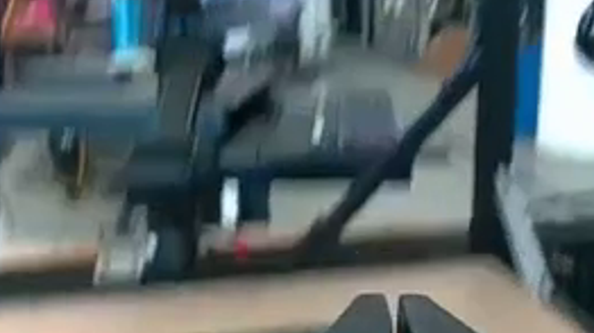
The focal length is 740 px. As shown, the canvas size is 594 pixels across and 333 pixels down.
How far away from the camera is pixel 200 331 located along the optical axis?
67.6 cm

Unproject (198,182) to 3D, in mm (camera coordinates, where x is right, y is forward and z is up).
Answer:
(-101, 766, -17)

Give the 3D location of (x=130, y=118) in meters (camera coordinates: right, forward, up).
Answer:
(-0.250, 1.122, 0.071)

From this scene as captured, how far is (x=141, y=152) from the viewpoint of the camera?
2.497ft

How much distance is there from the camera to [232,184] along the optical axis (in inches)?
43.14

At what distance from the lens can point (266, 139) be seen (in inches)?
46.09

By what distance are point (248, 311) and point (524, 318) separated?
26.6 cm

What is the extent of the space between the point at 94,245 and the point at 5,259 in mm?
96

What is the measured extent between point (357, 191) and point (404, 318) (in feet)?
2.45

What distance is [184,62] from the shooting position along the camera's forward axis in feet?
3.00

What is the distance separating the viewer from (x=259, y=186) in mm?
1096

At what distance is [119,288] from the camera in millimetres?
776

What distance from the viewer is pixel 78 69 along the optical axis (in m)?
1.33

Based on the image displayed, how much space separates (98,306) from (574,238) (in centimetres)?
54.5

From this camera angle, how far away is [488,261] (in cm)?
82.6

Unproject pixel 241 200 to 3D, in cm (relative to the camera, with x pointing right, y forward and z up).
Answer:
(-8.2, 110.2, -5.2)

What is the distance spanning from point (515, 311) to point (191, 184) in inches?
13.69
